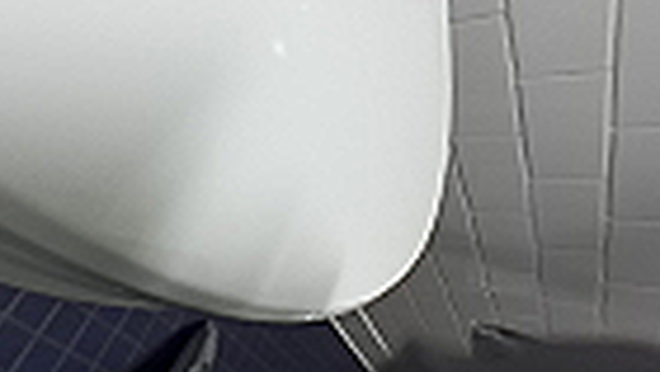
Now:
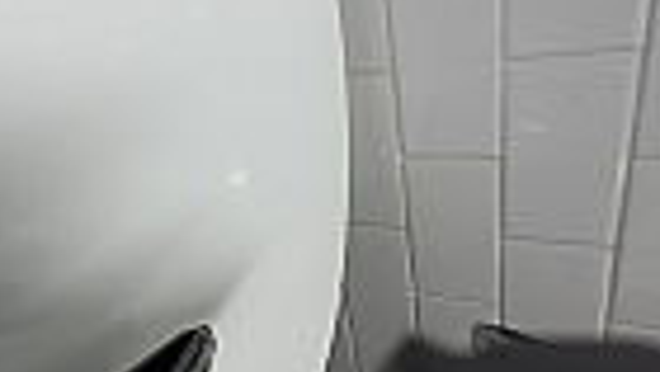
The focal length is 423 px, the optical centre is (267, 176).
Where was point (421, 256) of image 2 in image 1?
[524, 41]
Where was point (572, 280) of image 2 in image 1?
out of view
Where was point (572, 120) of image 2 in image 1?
out of view
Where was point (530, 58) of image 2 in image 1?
out of view
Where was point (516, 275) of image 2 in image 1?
[633, 33]
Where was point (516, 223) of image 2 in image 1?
out of view
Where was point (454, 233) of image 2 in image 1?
[562, 4]
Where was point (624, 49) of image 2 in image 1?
out of view
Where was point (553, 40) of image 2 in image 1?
out of view
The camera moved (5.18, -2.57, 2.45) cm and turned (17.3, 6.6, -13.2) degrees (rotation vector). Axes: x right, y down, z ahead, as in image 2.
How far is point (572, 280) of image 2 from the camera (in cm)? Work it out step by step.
Match in image 1: out of view, so can't triangulate
Depth ≈ 33.9 cm
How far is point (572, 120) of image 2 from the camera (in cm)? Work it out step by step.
Match in image 1: out of view, so can't triangulate
Depth ≈ 28.9 cm
